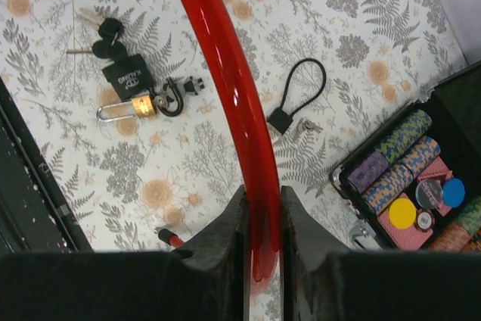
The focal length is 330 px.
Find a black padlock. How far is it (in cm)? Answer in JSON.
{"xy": [127, 73], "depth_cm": 44.6}
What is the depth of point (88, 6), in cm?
46.4
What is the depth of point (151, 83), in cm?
46.0
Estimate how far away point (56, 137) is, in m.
0.445
